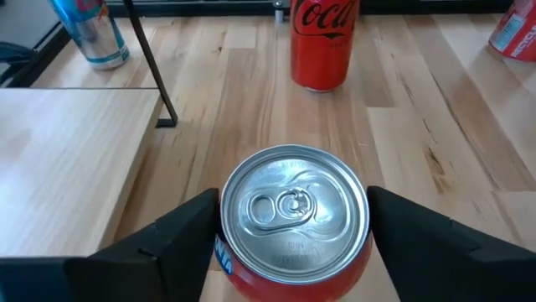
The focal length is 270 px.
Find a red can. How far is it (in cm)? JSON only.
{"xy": [322, 18], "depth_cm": 24.0}
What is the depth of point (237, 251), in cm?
8.7
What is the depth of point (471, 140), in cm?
26.6
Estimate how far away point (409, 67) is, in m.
0.336
